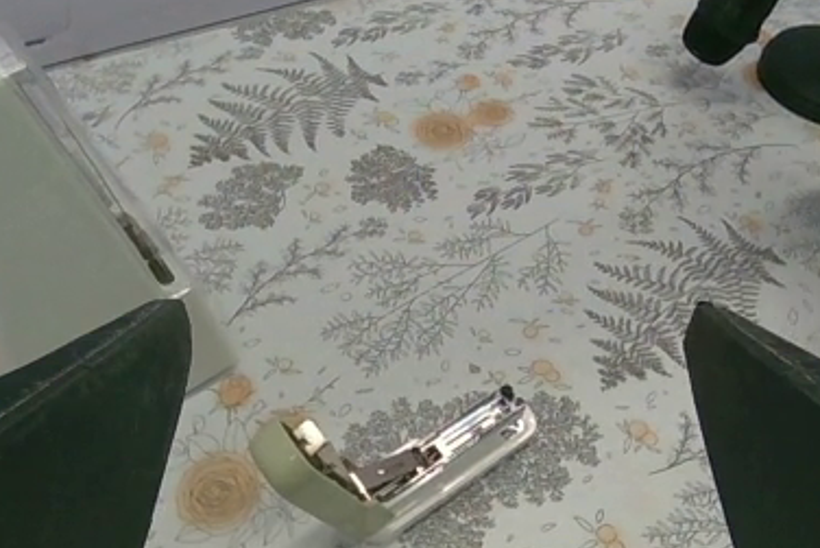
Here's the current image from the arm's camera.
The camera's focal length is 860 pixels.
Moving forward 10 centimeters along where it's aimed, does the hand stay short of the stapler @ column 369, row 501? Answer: No
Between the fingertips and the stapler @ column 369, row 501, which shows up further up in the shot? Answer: The fingertips are further up in the shot.
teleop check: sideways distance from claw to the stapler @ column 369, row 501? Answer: It comes to 3 centimeters left.
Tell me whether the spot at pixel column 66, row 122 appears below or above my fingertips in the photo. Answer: The spot at pixel column 66, row 122 appears above the fingertips in the photo.
